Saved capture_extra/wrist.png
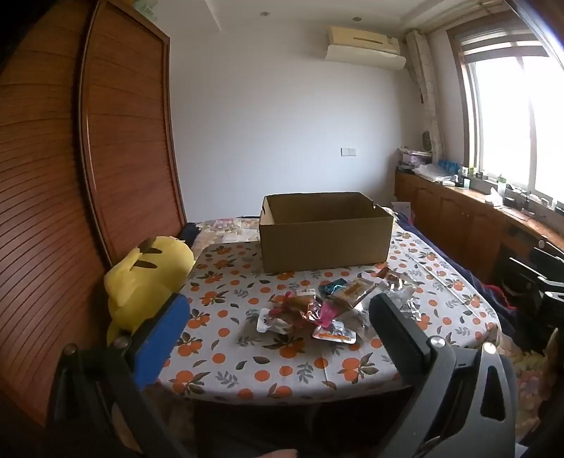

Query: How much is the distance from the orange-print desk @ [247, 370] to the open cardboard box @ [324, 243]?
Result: Looks like 0.301 m.
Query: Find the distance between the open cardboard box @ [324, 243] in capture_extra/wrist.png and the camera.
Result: Somewhere near 0.463 m.
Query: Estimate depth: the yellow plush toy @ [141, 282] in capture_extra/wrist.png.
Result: 0.552 m or so.
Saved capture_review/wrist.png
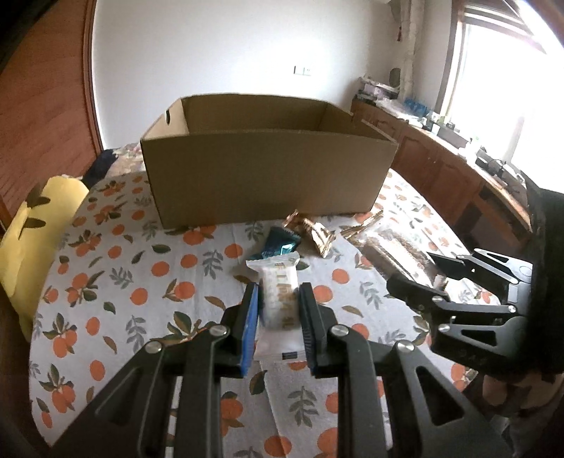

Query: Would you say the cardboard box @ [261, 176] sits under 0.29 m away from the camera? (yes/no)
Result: yes
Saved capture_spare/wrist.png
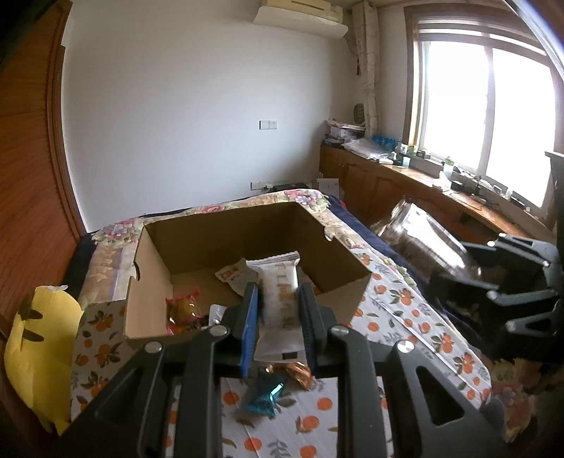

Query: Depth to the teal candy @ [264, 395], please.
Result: It's 0.215 m away.
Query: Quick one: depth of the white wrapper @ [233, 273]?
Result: About 0.407 m from the camera.
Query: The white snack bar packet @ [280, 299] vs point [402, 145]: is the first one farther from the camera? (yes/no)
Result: no
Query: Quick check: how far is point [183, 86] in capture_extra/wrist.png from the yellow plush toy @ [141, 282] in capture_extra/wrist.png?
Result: Around 2.150 m, point to point.
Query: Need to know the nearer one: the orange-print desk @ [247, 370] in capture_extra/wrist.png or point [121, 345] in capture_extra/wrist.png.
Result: Point [121, 345] in capture_extra/wrist.png is in front.
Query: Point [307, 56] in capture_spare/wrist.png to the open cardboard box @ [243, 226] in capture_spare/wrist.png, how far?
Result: My estimate is 2.060 m.
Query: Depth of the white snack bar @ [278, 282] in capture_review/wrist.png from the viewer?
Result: About 0.117 m from the camera.
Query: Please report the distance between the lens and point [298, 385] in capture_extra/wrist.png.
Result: Somewhere near 0.238 m.
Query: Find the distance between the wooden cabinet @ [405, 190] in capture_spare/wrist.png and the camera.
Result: Approximately 1.307 m.
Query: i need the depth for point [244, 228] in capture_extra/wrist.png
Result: It's roughly 1.406 m from the lens.
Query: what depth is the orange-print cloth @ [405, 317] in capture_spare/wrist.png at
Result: About 0.332 m.
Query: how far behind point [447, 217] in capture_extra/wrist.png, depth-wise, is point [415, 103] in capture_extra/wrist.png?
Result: It's 0.418 m deeper.
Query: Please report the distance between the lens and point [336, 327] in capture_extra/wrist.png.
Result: Somewhere near 0.308 m.
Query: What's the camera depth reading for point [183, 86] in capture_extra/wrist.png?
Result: It's about 1.727 m away.
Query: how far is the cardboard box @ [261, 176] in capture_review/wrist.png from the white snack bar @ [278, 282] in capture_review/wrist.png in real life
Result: Around 0.142 m, point to point.
